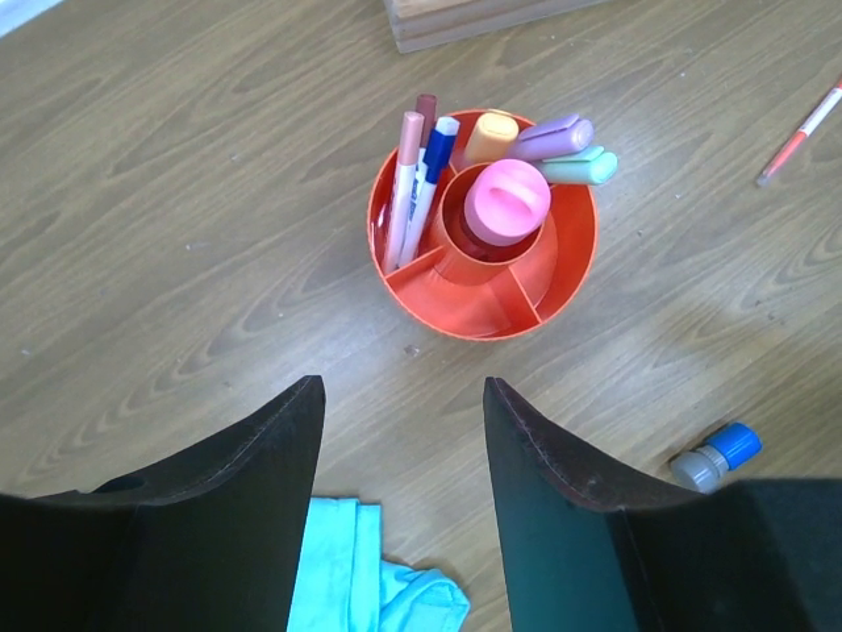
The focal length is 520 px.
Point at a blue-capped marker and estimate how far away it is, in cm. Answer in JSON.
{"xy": [442, 137], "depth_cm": 31.0}
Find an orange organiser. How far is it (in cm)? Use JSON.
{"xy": [466, 296], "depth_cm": 39.6}
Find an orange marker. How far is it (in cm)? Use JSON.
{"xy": [803, 132], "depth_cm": 42.5}
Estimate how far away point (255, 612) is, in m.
0.09
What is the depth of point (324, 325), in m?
0.42
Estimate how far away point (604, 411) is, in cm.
42.2
